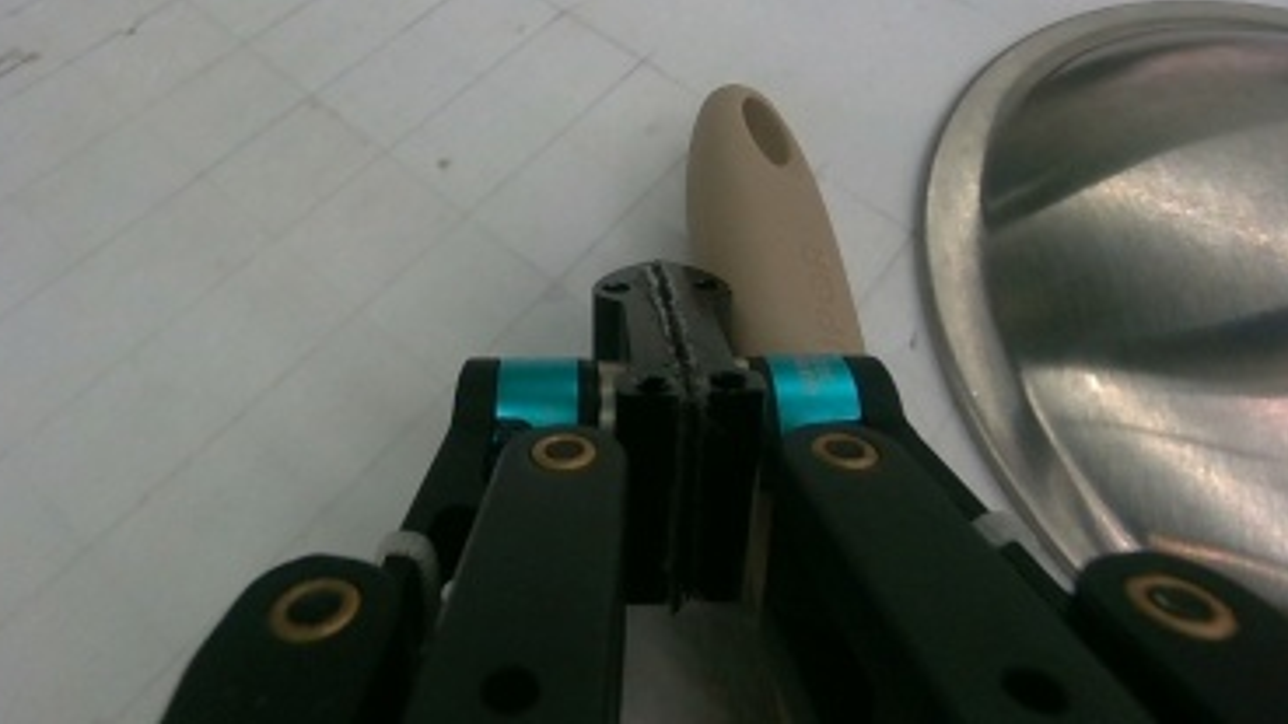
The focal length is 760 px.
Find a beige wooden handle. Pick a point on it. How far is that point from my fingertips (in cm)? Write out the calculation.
Where the fingertips would meet: pixel (637, 347), depth ≈ 11.2 cm
Beige wooden handle: pixel (754, 204), depth ≈ 9.6 cm
Ahead = object depth - fingertip depth = 9.6 - 11.2 = -1.6 cm
Right of the fingertips ≈ 1.4 cm
Down from the fingertips ≈ -1.9 cm
Straight-line distance = √(ahead² + right² + down²) = √((-1.6)² + 1.4² + (-1.9)²) = 2.9 cm
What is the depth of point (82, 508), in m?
0.101
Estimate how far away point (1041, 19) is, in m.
0.155
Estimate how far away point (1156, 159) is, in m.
0.132
